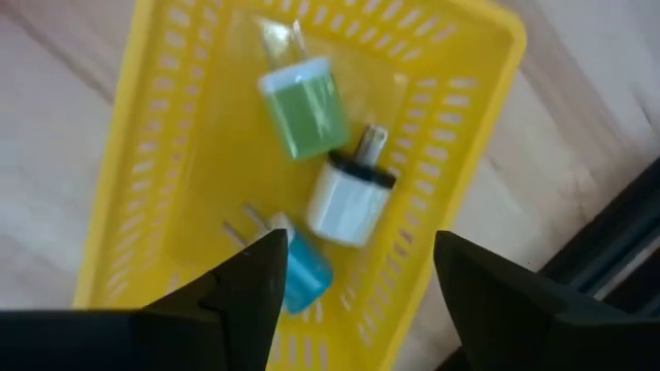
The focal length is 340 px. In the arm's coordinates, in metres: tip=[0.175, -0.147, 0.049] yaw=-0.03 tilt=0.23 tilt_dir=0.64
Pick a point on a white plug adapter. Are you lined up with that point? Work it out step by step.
White plug adapter: at (348, 201)
Where the gripper would land: (342, 214)
Error right in the picture ≈ 0.002 m
Error up in the picture ≈ 0.006 m
Picture right, in the arm's axes = (cos(yaw), sin(yaw)) = (cos(-0.03), sin(-0.03)) = (1.000, -0.030)
Picture up, in the arm's axes = (-sin(yaw), cos(yaw)) = (0.030, 1.000)
Move = error right × picture right + error up × picture up = 0.002 × (1.000, -0.030) + 0.006 × (0.030, 1.000) = (0.002, 0.006) m
Goal = tip + move = (0.175, -0.147) + (0.002, 0.006) = (0.177, -0.141) m
Distance to move = √(0.002² + 0.006²) = 0.006 m
Lined up (within 0.02 m)? 0.006 < 0.02, so yes
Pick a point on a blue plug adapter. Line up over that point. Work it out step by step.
Blue plug adapter: at (301, 275)
Where the gripper would land: (342, 214)
Error right in the picture ≈ -0.017 m
Error up in the picture ≈ -0.028 m
Picture right, in the arm's axes = (cos(yaw), sin(yaw)) = (cos(-0.03), sin(-0.03)) = (1.000, -0.030)
Picture up, in the arm's axes = (-sin(yaw), cos(yaw)) = (0.030, 1.000)
Move = error right × picture right + error up × picture up = -0.017 × (1.000, -0.030) + (-0.028) × (0.030, 1.000) = (-0.018, -0.027) m
Goal = tip + move = (0.175, -0.147) + (-0.018, -0.027) = (0.157, -0.174) m
Distance to move = √((-0.018)² + (-0.027)²) = 0.032 m
Lined up before moving (within 0.02 m)? 0.032 ≥ 0.02, so no
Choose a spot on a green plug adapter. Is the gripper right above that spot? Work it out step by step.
Green plug adapter: at (301, 106)
Where the gripper would land: (342, 214)
Error right in the picture ≈ -0.016 m
Error up in the picture ≈ 0.044 m
Picture right, in the arm's axes = (cos(yaw), sin(yaw)) = (cos(-0.03), sin(-0.03)) = (1.000, -0.030)
Picture up, in the arm's axes = (-sin(yaw), cos(yaw)) = (0.030, 1.000)
Move = error right × picture right + error up × picture up = -0.016 × (1.000, -0.030) + 0.044 × (0.030, 1.000) = (-0.015, 0.044) m
Goal = tip + move = (0.175, -0.147) + (-0.015, 0.044) = (0.160, -0.103) m
Distance to move = √((-0.015)² + 0.044²) = 0.046 m
Lined up (within 0.02 m)? 0.046 ≥ 0.02, so no
